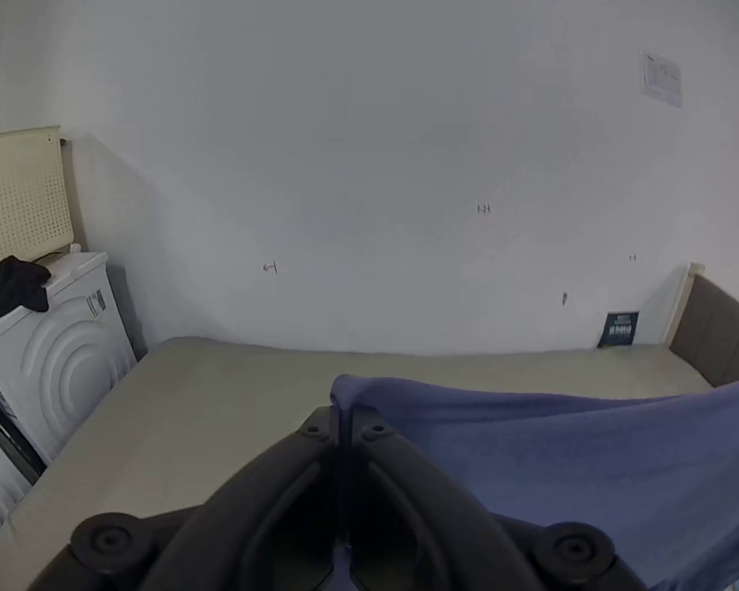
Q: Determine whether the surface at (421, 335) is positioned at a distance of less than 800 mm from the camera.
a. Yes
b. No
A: b
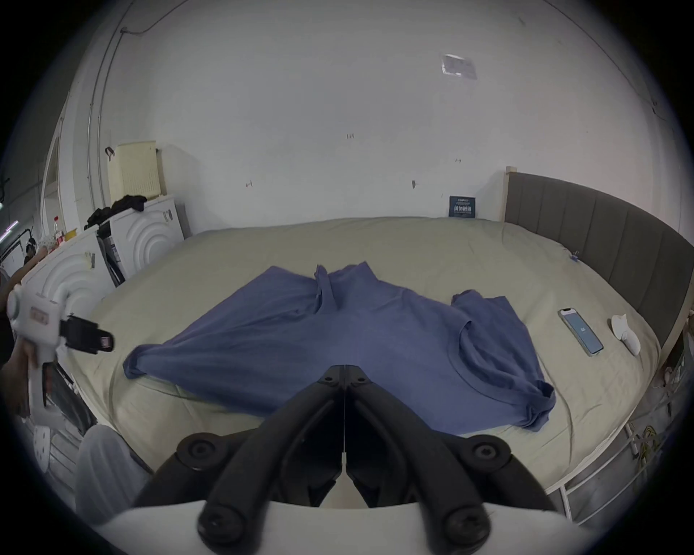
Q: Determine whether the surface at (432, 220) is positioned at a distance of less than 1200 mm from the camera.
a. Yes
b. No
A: a
